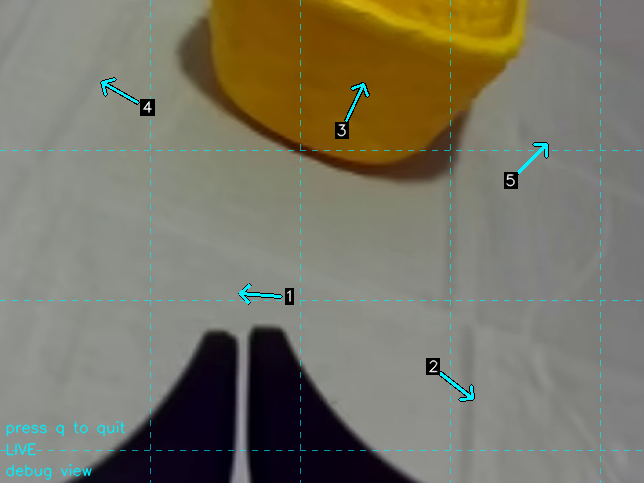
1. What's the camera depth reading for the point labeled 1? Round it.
approx. 13 inches
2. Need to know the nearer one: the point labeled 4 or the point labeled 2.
the point labeled 2
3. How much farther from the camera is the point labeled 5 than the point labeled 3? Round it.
approx. 6 inches
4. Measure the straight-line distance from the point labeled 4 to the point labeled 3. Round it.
approx. 6 inches
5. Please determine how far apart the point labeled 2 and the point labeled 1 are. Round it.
approx. 5 inches
